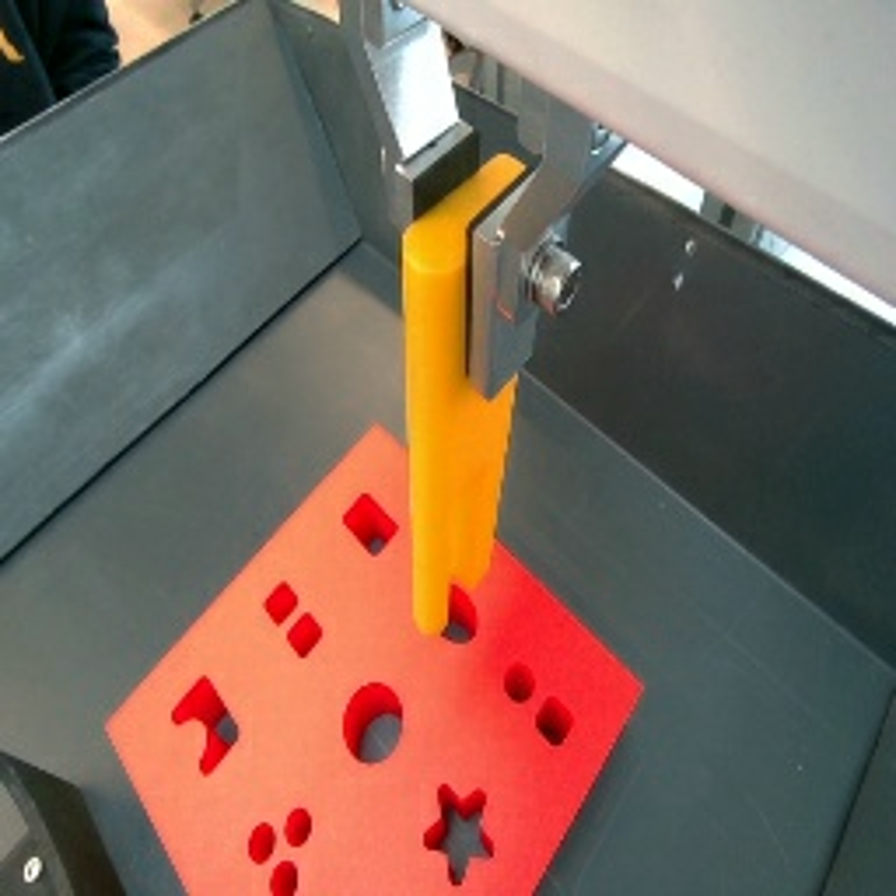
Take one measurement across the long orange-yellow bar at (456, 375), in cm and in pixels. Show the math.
Real span ≈ 13.4 cm
Endpoints: (450, 586), (462, 188)
Span in the image = √((462 - 450)² + (586 - 188)²) = 398 px
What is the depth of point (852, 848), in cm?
31.0
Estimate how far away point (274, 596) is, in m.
0.366
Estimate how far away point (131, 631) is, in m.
0.409
